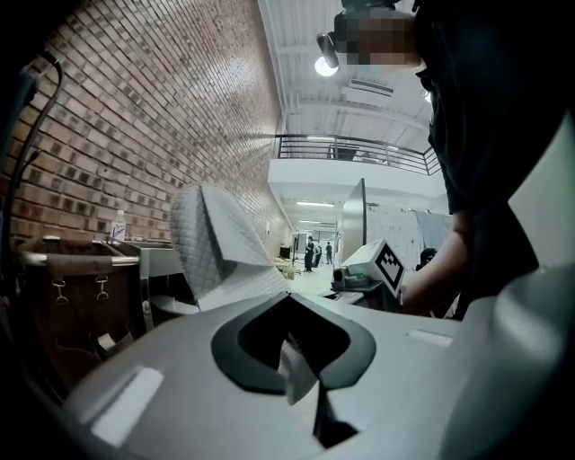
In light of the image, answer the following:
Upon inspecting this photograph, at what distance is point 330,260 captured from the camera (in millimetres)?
5265

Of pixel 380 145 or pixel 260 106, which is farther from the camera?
pixel 380 145

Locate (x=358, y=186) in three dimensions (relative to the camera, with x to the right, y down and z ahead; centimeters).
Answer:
(76.7, -44.9, 131.8)

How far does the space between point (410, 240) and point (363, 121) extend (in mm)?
4378

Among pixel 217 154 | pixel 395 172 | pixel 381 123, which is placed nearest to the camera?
pixel 217 154

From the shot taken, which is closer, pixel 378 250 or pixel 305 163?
pixel 378 250

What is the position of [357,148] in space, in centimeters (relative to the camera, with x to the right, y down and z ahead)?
(180.6, -206.0, 298.2)

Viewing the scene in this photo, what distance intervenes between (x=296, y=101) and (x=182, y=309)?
5.241 meters

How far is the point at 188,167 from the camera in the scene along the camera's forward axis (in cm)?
83.8

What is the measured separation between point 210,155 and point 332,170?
2508 mm

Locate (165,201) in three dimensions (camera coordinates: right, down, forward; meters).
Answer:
(-0.777, -0.171, 0.691)

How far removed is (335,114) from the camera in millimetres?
3598

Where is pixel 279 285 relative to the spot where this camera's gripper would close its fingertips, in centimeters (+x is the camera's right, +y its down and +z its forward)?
(-1.7, 1.7, 4.9)

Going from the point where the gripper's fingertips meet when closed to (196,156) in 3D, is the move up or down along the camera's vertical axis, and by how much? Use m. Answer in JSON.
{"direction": "up", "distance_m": 0.631}

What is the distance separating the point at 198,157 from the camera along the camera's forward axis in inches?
36.21

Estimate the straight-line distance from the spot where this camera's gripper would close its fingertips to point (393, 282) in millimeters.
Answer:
140

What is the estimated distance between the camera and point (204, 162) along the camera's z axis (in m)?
1.005

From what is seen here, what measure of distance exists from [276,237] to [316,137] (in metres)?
3.170

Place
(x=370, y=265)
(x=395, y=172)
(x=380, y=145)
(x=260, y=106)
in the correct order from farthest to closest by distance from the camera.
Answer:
(x=380, y=145)
(x=395, y=172)
(x=260, y=106)
(x=370, y=265)

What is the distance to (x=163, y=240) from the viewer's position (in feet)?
2.282

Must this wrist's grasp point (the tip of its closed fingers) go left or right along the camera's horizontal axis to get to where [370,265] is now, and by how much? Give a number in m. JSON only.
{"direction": "right", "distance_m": 0.099}

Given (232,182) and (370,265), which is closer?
(370,265)

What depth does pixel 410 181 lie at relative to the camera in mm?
2524

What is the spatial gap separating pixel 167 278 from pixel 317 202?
390.1 centimetres

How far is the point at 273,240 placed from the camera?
156.08 inches

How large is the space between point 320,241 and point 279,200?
249.4cm

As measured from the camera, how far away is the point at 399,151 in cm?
286.0
